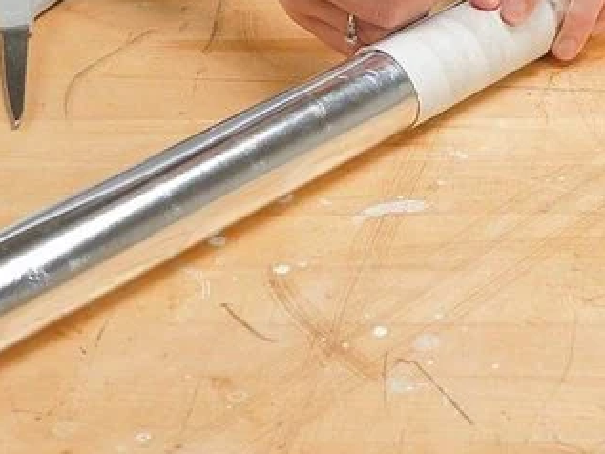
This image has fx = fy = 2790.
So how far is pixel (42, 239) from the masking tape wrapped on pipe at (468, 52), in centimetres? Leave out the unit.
28.0
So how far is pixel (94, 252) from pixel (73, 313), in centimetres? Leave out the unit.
3.7
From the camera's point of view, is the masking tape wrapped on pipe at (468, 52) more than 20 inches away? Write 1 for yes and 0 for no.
1
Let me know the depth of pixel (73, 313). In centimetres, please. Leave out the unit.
139.5
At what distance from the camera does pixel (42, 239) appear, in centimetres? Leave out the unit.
137.5
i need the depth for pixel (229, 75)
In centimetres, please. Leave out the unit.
156.8
